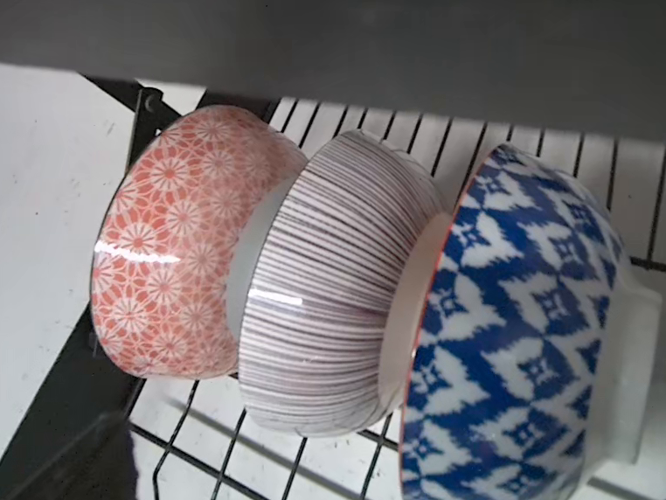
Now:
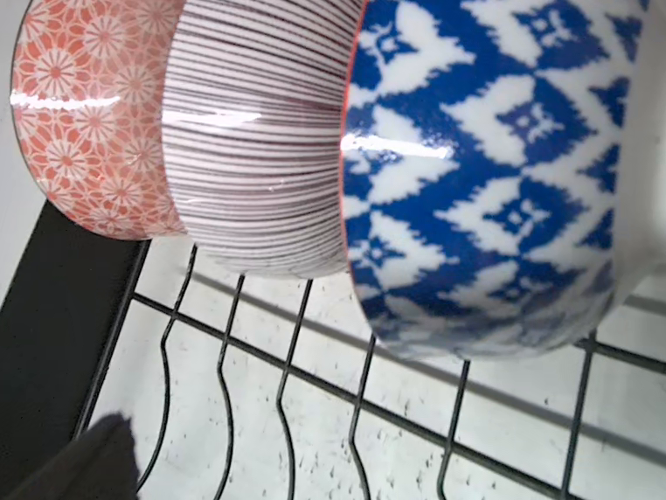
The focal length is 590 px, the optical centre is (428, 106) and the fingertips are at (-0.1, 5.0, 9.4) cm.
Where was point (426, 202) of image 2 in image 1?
[464, 418]
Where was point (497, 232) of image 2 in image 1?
[510, 443]
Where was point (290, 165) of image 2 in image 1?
[337, 355]
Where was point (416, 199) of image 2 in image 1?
[458, 415]
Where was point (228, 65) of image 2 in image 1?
[302, 274]
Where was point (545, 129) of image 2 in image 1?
[547, 376]
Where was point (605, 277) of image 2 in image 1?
[575, 476]
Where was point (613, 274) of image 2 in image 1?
[581, 473]
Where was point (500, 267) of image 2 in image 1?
[508, 467]
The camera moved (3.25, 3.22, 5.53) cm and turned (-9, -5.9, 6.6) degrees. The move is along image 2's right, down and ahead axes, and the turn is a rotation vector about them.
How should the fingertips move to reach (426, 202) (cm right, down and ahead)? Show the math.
Same point in image 1: (464, 418)
Lens distortion: small
Corrected for the turn = (464, 418) rotated by (9, 5.9, -6.6) degrees = (550, 302)
Parallax in x = 550 - 426 = 124 px
Pixels from centre = 550 - 428 = 122 px
Depth = (focal length * move right - pixels from centre * move ahead) / parallax = (590 * 3.25 - 122 * 5.53) / 124 = (1917.5 - 674.66) / 124 = 1242.84 / 124 = 10.0 cm
Right of the camera = (x - centre x) * depth / focal length = (426 - 428) * 10.0 / 590 = 0.0 cm
Down from the camera = (y - centre y) * depth / focal length = (202 - 106) * 10.0 / 590 = 1.6 cm
From the fingertips = (right, down, depth) - fingertips = (0.0, 1.6, 10.0) - (-0.1, 5.0, 9.4) = (0.1, -3.4, 0.6) cm
Between the fingers? no
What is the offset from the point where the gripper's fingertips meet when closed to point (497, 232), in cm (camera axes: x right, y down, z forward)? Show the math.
Same point in image 1: (510, 443)
Lens distortion: small
Corrected for the turn = (510, 443) rotated by (9, 5.9, -6.6) degrees = (596, 321)
Parallax in x = 596 - 497 = 99 px
Pixels from centre = 596 - 428 = 168 px
Depth = (focal length * move right - pixels from centre * move ahead) / parallax = (590 * 3.25 - 168 * 5.53) / 99 = (1917.5 - 929.04) / 99 = 988.46 / 99 = 10.0 cm
Right of the camera = (x - centre x) * depth / focal length = (497 - 428) * 10.0 / 590 = 1.2 cm
Down from the camera = (y - centre y) * depth / focal length = (232 - 106) * 10.0 / 590 = 2.1 cm
From the fingertips = (right, down, depth) - fingertips = (1.2, 2.1, 10.0) - (-0.1, 5.0, 9.4) = (1.3, -2.9, 0.6) cm
Between the fingers? no
